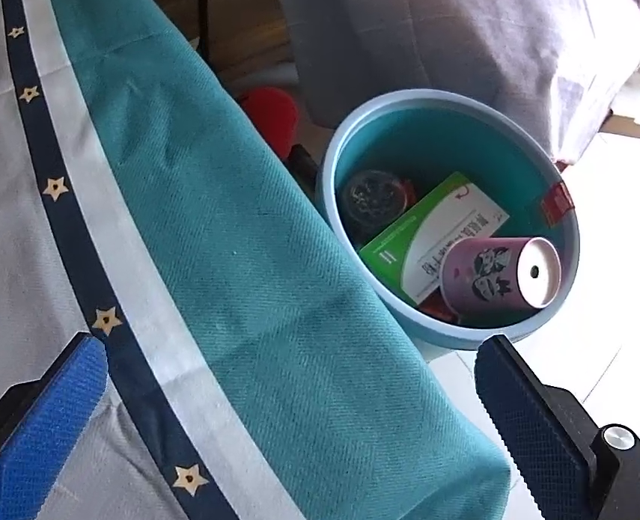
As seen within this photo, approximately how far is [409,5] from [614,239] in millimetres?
824

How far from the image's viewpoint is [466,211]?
1.385ft

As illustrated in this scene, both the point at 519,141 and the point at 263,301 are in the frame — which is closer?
the point at 263,301

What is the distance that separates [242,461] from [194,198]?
0.14 m

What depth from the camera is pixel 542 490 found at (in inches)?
3.02

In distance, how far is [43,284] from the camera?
0.21m

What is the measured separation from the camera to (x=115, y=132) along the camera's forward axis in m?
0.26

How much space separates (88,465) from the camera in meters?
0.18

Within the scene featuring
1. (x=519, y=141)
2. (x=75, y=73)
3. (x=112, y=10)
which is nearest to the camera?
(x=75, y=73)

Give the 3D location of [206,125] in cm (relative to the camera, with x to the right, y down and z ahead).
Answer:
(-7.1, -8.4, 27.4)

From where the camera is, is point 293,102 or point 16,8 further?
point 293,102

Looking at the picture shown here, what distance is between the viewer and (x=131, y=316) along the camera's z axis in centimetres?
21.9

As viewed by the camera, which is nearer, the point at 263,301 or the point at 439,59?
the point at 263,301

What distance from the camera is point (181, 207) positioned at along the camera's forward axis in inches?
9.77

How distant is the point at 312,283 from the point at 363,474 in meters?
0.10

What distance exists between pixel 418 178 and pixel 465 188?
0.06 metres

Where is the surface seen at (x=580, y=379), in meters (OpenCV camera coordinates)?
(0.508, 0.243, 0.774)

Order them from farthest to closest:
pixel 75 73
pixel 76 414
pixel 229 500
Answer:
1. pixel 75 73
2. pixel 229 500
3. pixel 76 414

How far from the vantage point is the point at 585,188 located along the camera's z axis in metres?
0.98

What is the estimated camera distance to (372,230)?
0.42 meters

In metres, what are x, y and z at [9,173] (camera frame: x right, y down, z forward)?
(-0.194, -0.050, 0.237)

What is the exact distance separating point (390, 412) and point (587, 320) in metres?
0.80

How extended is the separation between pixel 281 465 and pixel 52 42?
33.6 cm
